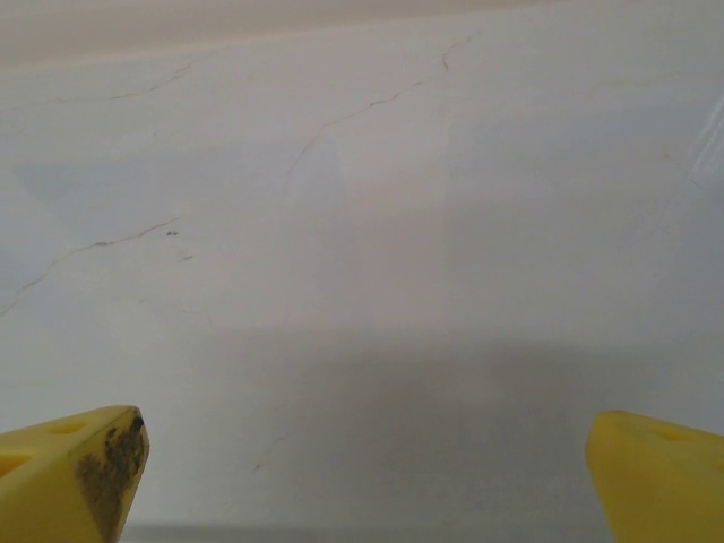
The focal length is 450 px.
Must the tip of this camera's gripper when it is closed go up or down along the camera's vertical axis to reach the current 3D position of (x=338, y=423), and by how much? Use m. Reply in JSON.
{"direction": "down", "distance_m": 0.023}

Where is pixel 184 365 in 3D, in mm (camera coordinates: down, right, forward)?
(41, -76, 192)

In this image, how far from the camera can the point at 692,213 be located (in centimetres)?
20.4

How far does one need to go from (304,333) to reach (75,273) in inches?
5.48

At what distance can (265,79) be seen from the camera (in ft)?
1.117

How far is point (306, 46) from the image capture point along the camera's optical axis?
36.7 cm

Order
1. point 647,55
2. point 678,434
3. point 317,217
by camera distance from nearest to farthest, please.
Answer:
point 678,434 → point 317,217 → point 647,55

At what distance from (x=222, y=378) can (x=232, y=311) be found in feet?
0.109

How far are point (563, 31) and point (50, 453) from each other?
15.10 inches

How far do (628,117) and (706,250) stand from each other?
10.1 centimetres

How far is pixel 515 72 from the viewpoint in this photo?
298 mm

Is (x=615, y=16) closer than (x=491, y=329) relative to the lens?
No

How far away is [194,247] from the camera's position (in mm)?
237

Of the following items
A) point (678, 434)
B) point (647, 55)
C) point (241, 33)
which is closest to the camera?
point (678, 434)

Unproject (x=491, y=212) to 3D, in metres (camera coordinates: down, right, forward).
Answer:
(-0.030, 0.066, 0.222)

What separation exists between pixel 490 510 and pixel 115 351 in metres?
0.170

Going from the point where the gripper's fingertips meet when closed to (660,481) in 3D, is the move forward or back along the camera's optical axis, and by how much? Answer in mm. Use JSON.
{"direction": "back", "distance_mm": 21}

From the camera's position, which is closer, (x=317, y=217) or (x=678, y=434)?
(x=678, y=434)

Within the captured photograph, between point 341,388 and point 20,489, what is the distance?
0.121 m

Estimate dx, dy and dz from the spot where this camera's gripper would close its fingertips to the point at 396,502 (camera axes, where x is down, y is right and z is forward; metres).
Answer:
(0.043, 0.011, 0.053)

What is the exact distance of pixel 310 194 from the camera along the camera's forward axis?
250 millimetres

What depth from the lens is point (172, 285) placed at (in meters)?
0.222

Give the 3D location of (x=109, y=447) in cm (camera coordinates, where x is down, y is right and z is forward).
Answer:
(3.3, -4.7, 8.2)

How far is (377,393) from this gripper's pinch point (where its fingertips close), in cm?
7.9

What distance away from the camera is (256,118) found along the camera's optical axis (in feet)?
1.011

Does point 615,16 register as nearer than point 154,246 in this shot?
No

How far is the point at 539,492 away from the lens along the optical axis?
14.3 cm
